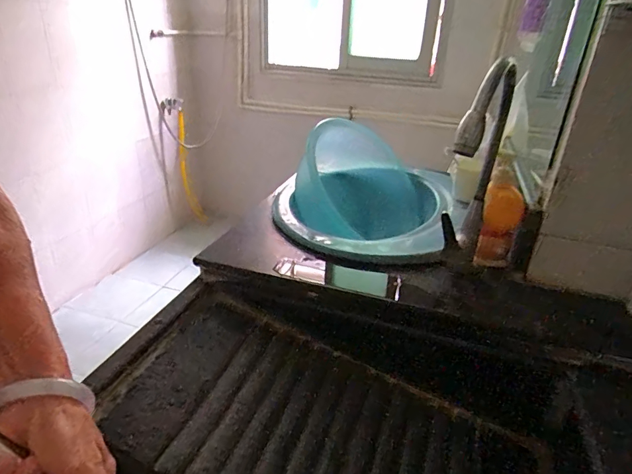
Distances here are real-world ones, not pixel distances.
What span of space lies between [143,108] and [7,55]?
1.789 ft

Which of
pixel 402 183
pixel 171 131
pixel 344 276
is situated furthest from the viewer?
pixel 171 131

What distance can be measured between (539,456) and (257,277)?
468 millimetres

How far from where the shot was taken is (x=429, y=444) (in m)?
0.606

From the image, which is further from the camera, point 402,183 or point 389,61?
point 389,61

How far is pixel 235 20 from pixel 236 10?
43 millimetres

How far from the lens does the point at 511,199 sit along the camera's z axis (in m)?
0.651

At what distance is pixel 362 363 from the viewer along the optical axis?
646 millimetres

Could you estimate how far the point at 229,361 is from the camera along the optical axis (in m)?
0.610

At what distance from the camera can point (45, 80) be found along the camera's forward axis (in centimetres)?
182.5

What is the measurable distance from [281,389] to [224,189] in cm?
179.4

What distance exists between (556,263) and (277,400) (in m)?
0.463

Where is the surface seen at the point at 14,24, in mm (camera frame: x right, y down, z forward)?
(-1211, -854, 1696)

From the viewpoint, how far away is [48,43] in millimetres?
1745

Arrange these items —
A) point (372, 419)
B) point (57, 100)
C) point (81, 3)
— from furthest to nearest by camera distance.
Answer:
point (57, 100)
point (81, 3)
point (372, 419)

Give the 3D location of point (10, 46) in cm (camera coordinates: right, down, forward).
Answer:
(-125.1, -78.1, 173.0)

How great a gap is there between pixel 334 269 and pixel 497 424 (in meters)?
0.331

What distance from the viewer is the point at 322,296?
660 mm

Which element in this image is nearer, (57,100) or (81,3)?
(81,3)

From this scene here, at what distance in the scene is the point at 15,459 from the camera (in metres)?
0.273

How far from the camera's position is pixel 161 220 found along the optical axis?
2.168 meters

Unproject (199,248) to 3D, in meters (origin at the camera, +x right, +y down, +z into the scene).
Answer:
(-0.606, 0.061, 2.199)
